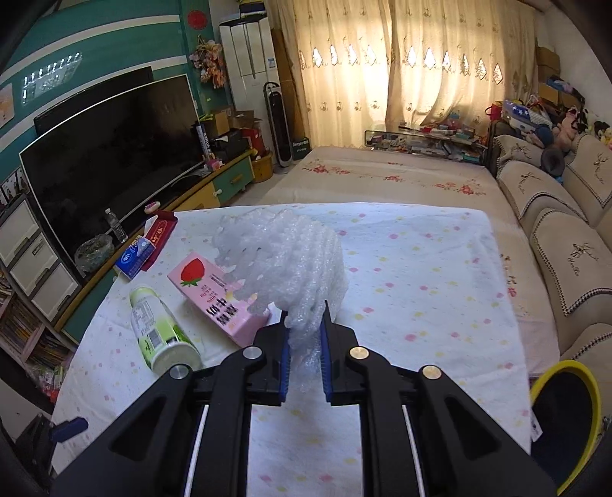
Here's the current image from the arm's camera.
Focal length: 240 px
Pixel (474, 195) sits 132.7 cm from the camera.
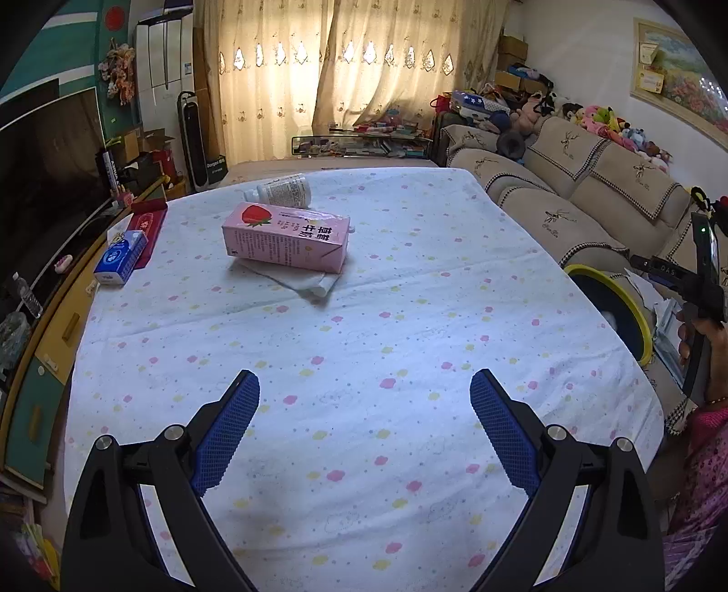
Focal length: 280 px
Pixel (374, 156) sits 226.1 cm from the camera.
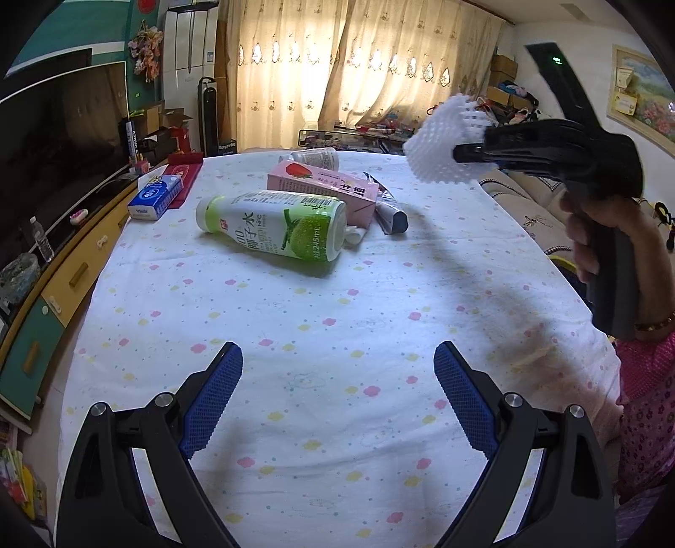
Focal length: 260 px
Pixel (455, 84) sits 205.8 cm from the camera.
